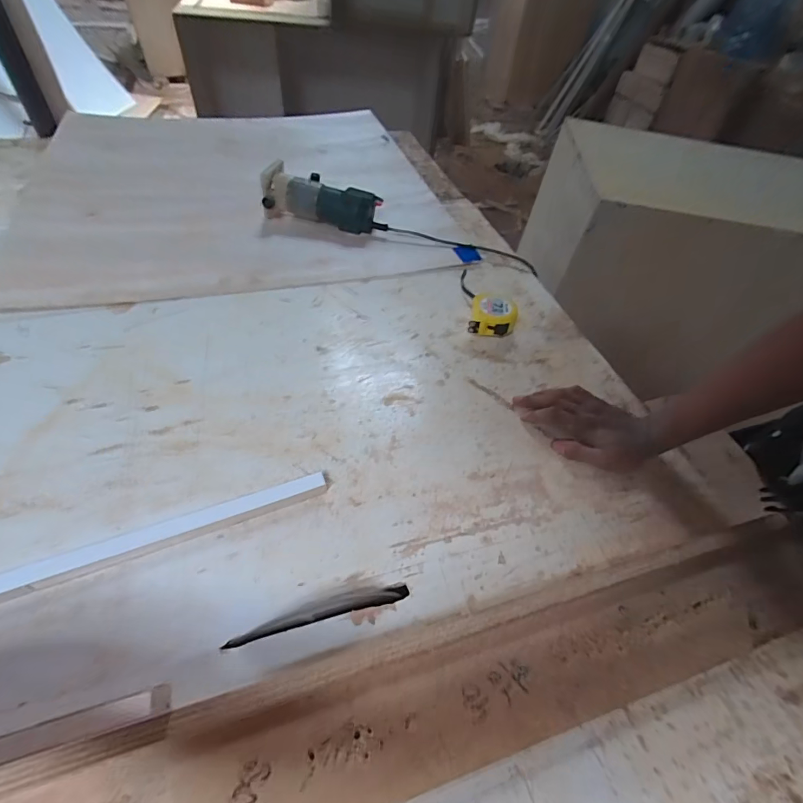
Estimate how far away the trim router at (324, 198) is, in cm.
84.7
